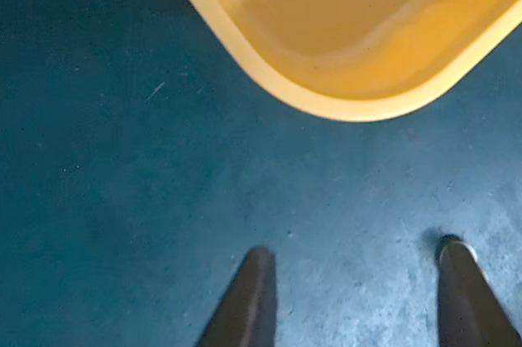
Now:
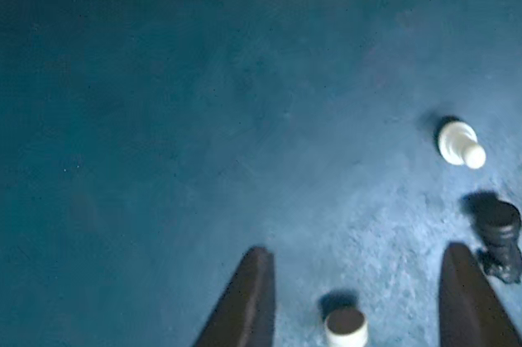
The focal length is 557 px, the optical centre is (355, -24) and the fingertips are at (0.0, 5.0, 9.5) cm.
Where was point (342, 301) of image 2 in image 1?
out of view
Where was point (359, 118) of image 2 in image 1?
[362, 237]
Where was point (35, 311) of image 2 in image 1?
out of view
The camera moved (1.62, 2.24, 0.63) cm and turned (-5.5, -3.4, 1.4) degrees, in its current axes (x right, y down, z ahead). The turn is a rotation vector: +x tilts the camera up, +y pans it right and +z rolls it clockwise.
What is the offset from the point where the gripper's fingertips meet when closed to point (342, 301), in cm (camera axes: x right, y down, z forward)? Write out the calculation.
Match in image 1: out of view, so can't triangulate
Depth by eye ≈ 21.5 cm
Right of the camera ≈ -0.5 cm
Down from the camera ≈ 11.8 cm
From the fingertips = (right, down, depth) - fingertips = (-0.5, 11.8, 21.5) - (0.0, 5.0, 9.5) = (-0.5, 6.8, 12.0) cm
Between the fingers? no
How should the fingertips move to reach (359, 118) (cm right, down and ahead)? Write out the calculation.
Match in image 1: (362, 237)
Lens distortion: small, but non-square pixels can throw off triangulation
Depth by eye ≈ 22.1 cm
Right of the camera ≈ 0.2 cm
Down from the camera ≈ 5.3 cm
From the fingertips = (right, down, depth) - fingertips = (0.2, 5.3, 22.1) - (0.0, 5.0, 9.5) = (0.2, 0.3, 12.6) cm
Between the fingers? no
